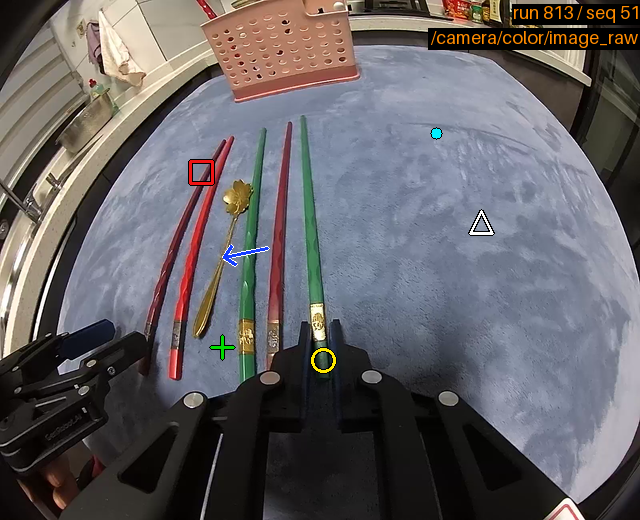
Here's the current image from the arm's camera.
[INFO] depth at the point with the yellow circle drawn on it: 12 cm.
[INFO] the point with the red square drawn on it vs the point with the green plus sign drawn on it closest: The point with the green plus sign drawn on it.
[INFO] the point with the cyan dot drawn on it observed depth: 18 cm.
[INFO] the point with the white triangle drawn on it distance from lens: 13 cm.
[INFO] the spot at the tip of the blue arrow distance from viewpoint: 16 cm.
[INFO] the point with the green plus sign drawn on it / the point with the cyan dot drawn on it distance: 23 cm.
